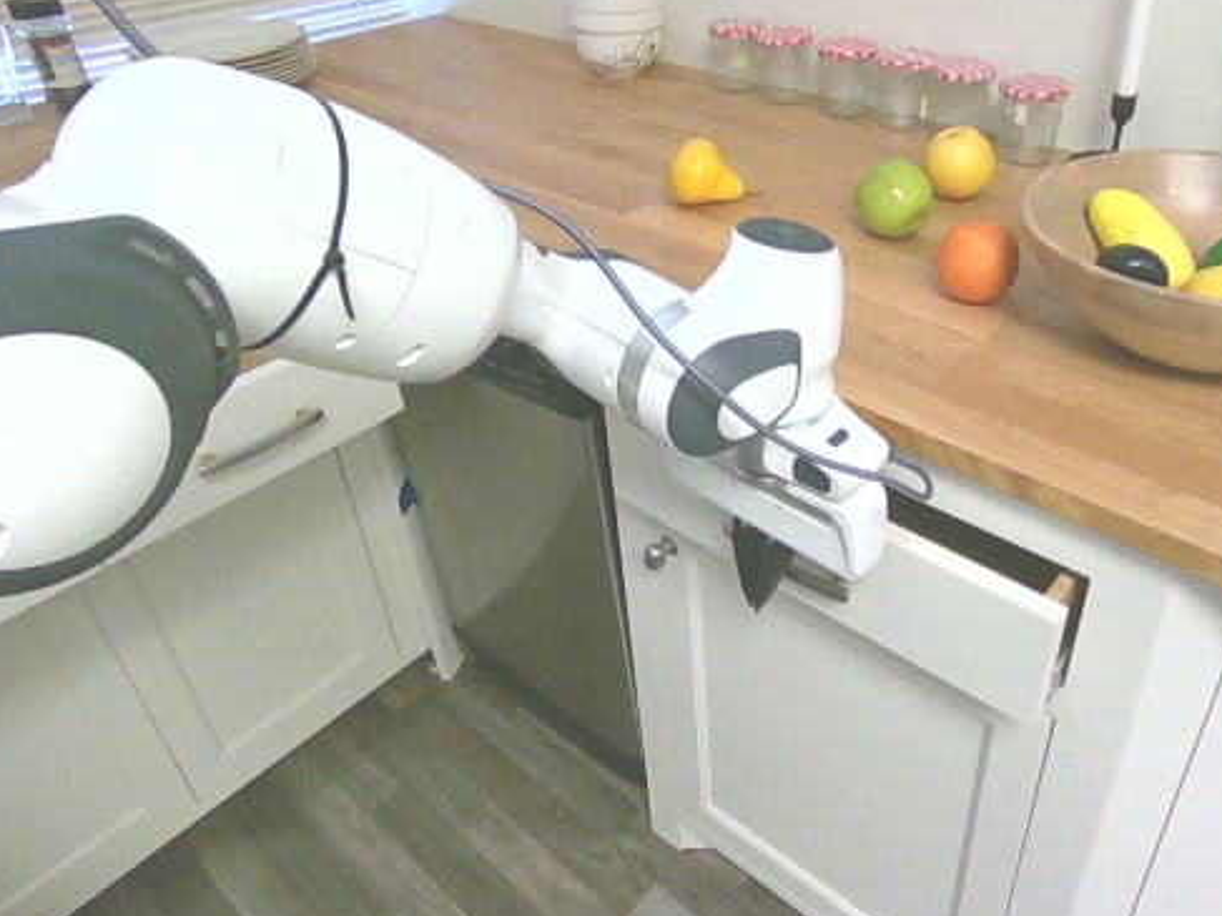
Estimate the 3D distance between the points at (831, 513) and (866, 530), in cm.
3.0
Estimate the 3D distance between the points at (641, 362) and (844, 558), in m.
0.231
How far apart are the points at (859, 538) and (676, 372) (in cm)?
20.3
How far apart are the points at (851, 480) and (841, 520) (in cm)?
4.1
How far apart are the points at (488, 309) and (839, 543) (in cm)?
37.3
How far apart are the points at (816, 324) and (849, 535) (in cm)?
15.9
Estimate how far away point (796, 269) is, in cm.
61.5
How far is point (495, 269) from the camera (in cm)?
42.0
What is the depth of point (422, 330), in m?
0.402
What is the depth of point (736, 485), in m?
0.765
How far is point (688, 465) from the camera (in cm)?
79.9
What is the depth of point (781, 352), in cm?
60.2
